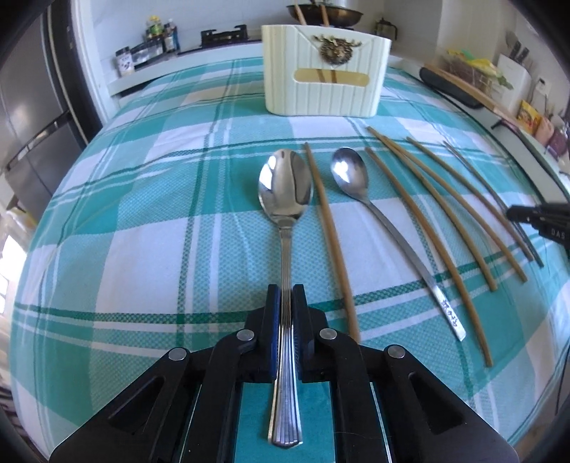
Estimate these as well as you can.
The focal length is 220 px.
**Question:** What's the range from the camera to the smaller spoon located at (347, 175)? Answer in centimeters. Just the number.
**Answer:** 16.8

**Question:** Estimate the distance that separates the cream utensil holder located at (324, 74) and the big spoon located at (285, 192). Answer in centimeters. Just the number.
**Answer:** 17.7

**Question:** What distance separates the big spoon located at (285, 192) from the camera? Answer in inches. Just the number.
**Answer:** 6.3

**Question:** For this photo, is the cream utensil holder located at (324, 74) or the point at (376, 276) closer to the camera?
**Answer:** point at (376, 276)

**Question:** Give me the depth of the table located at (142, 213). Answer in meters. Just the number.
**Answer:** 0.165

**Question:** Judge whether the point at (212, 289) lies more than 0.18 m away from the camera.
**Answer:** No

